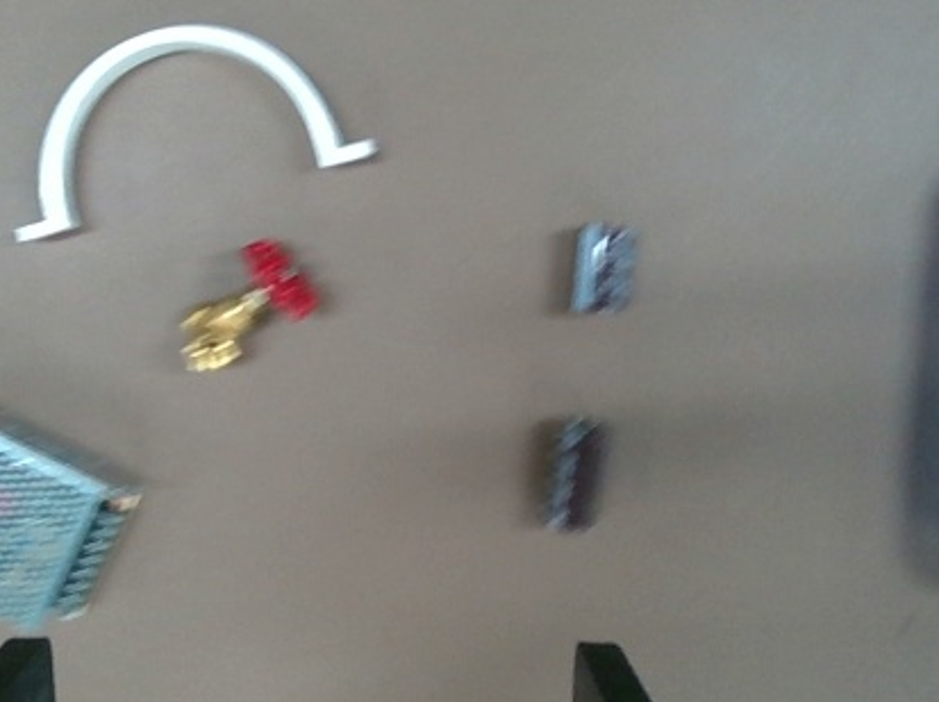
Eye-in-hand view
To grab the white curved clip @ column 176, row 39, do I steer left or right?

left

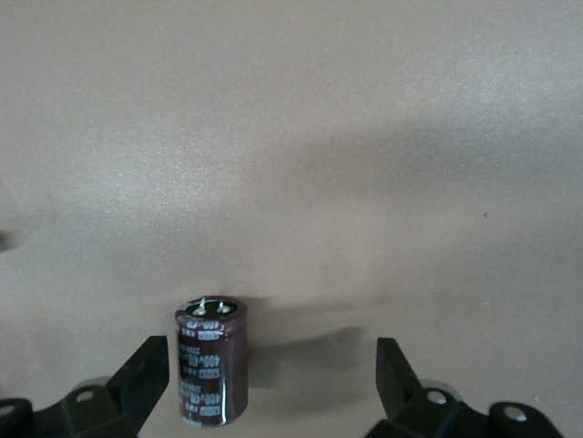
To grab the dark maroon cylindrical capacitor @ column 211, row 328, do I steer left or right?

left

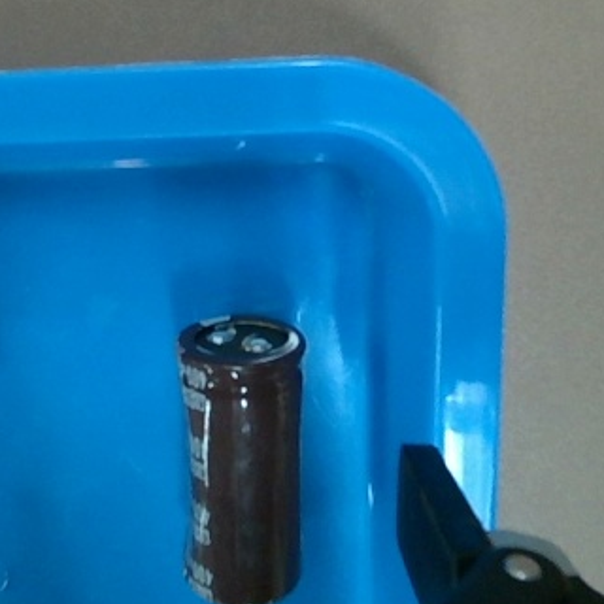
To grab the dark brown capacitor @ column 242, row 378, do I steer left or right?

right

